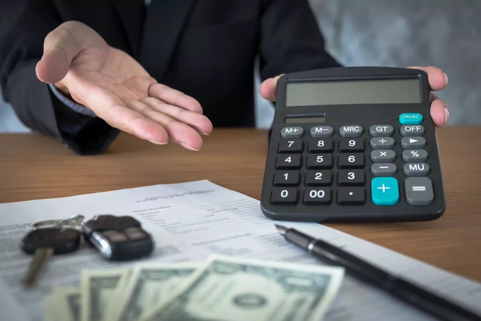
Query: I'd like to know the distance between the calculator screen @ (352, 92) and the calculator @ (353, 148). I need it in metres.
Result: 0.063
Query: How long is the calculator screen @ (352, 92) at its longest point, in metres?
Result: 0.104
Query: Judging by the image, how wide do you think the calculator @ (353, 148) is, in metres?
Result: 0.119
